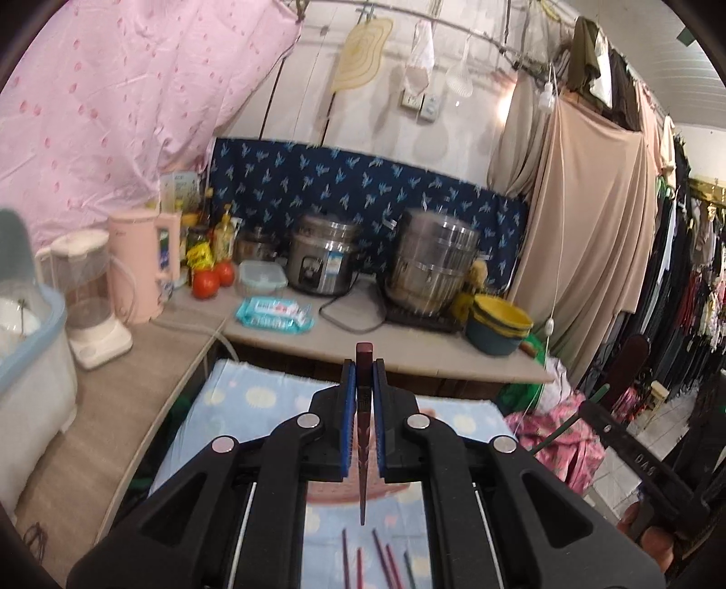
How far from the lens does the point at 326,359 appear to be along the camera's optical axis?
2.176 feet

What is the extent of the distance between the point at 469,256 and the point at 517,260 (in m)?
0.46

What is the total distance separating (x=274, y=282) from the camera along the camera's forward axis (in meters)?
0.81

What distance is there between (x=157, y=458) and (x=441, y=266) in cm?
85.1

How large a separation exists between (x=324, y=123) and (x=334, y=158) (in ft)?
0.73

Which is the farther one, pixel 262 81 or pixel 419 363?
pixel 262 81

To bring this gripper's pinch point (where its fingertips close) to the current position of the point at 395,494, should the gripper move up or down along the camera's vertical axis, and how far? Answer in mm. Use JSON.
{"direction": "down", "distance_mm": 290}

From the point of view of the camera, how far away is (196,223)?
90.2 cm

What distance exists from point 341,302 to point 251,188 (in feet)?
2.08

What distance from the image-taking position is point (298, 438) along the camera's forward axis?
2.58 inches

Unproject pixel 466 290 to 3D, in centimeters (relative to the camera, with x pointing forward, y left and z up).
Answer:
(104.9, -40.5, 1.5)

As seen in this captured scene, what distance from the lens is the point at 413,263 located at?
0.84 m

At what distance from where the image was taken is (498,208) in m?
1.11

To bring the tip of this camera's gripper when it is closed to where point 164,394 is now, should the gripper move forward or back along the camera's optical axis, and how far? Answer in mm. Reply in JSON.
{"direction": "forward", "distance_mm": 229}

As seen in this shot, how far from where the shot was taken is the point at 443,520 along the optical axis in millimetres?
38

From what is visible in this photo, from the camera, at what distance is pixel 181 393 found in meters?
0.45

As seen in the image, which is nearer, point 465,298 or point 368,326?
point 368,326

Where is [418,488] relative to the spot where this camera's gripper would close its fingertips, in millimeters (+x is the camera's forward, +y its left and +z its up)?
(252, -93, -295)

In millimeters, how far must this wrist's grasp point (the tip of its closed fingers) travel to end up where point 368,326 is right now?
718

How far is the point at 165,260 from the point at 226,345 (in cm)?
25.6

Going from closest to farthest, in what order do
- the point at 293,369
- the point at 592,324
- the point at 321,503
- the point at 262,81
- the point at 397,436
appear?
the point at 397,436
the point at 321,503
the point at 293,369
the point at 262,81
the point at 592,324

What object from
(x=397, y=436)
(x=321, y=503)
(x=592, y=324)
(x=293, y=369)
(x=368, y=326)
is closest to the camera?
(x=397, y=436)

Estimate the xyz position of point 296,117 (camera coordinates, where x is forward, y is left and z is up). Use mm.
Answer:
(1036, 296, 784)

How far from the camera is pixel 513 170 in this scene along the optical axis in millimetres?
1083

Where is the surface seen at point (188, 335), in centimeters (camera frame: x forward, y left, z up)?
(52.3, 38.7, -9.1)

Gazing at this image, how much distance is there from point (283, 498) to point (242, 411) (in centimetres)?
47.6

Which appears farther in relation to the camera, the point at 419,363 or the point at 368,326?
the point at 368,326
